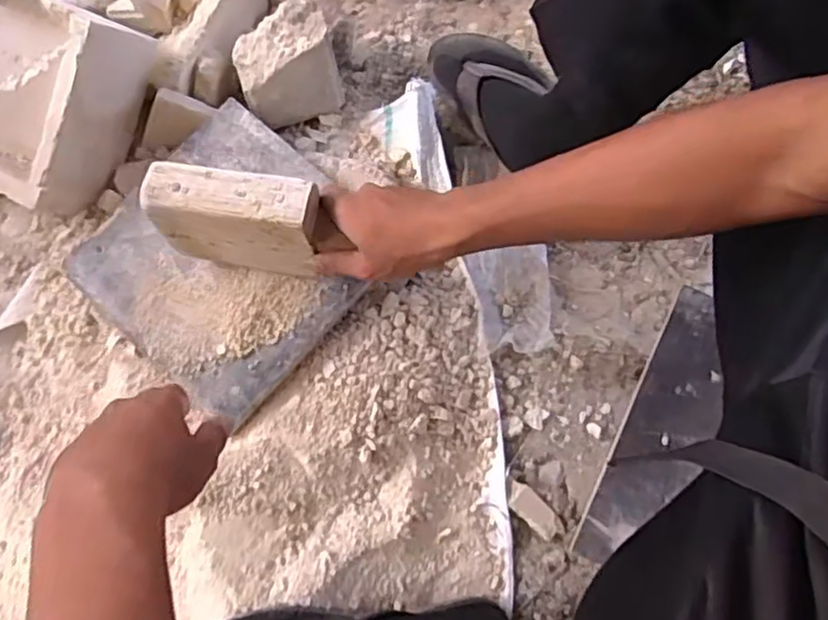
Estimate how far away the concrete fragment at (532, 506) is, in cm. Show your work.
Opposite edges: (510, 483), (562, 533)
Physical size ≈ 6.8 cm
Size in pixels = √((562 - 510)² + (533 - 483)²) = 72 px
Focal length ≈ 690 px
Distance = focal length · physical size / size in pixels = 690 · 6.8 / 72 = 65.2 cm
